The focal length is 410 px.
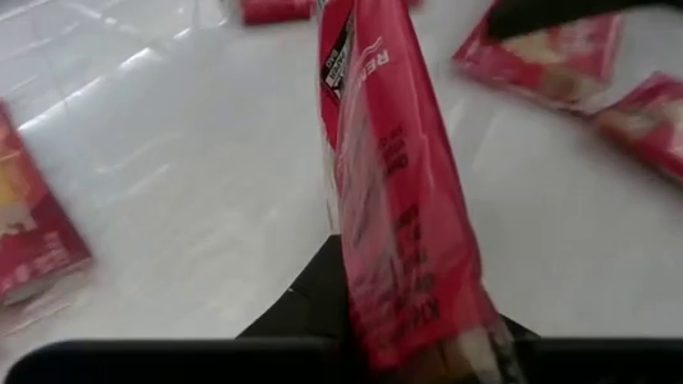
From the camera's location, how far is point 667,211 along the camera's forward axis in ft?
0.792

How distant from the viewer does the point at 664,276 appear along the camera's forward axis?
0.702 ft

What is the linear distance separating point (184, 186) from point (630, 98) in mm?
293

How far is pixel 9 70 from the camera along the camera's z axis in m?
0.265

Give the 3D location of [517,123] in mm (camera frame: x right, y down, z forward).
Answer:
(115, -45, 277)

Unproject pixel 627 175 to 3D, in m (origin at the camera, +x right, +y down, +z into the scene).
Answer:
(0.172, -0.010, 0.256)

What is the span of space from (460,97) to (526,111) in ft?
0.148

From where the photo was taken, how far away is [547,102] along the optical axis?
28.9 centimetres

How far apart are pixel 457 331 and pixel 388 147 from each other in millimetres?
28

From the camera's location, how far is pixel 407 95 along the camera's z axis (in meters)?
0.065

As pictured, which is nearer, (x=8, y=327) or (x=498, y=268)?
(x=8, y=327)

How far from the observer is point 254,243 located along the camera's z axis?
0.666ft

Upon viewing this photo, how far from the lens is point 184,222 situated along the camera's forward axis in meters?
0.206

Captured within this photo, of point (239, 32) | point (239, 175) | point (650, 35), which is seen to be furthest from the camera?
point (650, 35)

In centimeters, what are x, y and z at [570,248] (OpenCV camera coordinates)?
(11.8, 2.9, 21.9)

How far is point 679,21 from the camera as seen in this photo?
38.5cm

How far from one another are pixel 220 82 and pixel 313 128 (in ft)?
0.251

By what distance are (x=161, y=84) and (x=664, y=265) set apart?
1.017 ft

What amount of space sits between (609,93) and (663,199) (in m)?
0.089

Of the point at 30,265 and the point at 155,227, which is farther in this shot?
the point at 155,227

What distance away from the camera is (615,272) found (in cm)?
21.3

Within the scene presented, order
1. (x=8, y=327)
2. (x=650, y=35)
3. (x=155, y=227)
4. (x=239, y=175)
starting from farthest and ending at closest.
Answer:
1. (x=650, y=35)
2. (x=239, y=175)
3. (x=155, y=227)
4. (x=8, y=327)
